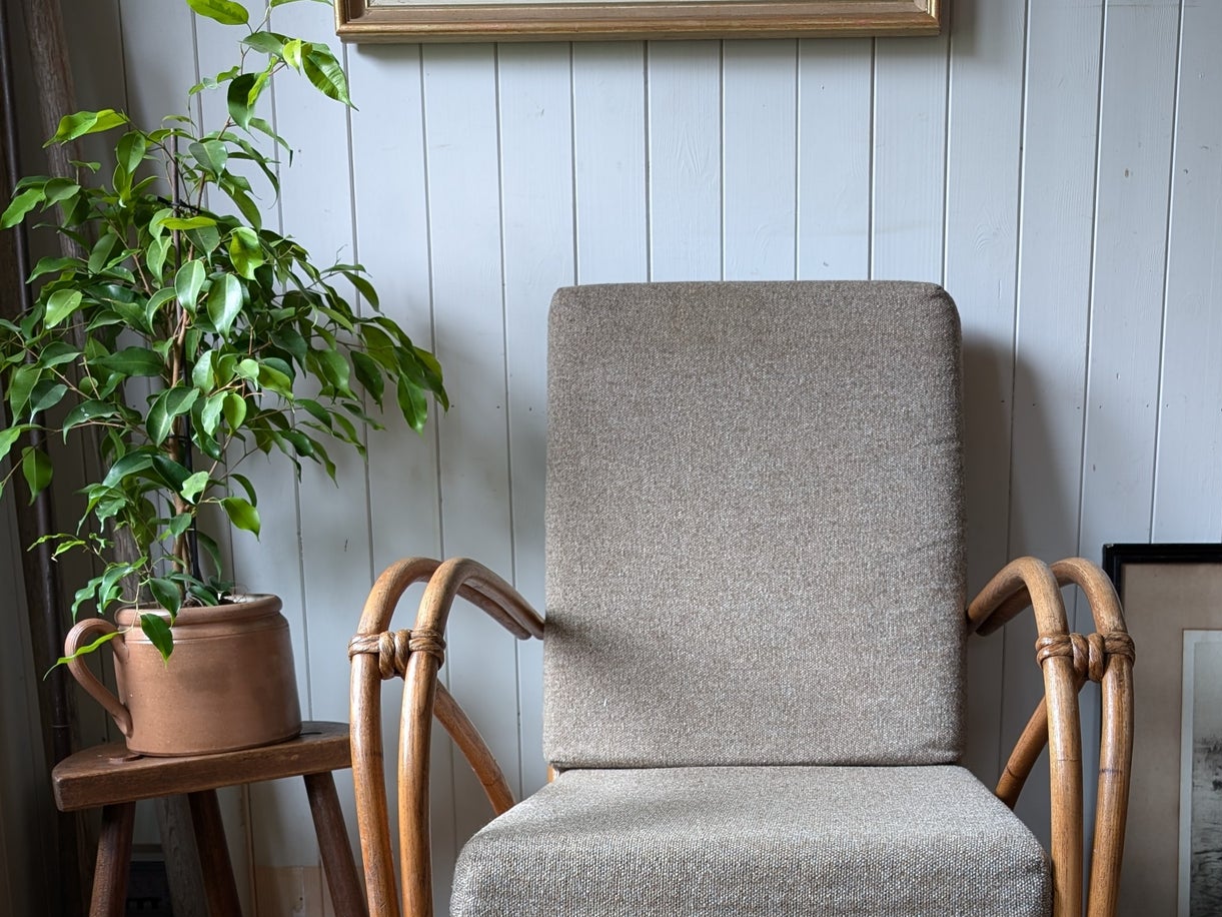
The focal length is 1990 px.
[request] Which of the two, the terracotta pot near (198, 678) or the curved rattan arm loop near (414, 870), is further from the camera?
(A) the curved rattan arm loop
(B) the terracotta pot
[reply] (B) the terracotta pot
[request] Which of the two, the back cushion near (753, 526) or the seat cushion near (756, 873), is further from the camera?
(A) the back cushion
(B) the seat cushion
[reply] (A) the back cushion
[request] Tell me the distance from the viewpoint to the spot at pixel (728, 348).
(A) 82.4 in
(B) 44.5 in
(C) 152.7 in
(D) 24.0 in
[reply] (A) 82.4 in
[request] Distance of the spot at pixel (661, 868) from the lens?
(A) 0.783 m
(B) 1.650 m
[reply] (B) 1.650 m
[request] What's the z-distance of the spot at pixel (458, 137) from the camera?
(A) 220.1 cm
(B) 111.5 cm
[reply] (A) 220.1 cm
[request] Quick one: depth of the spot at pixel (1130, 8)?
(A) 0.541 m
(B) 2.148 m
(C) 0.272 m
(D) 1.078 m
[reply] (B) 2.148 m
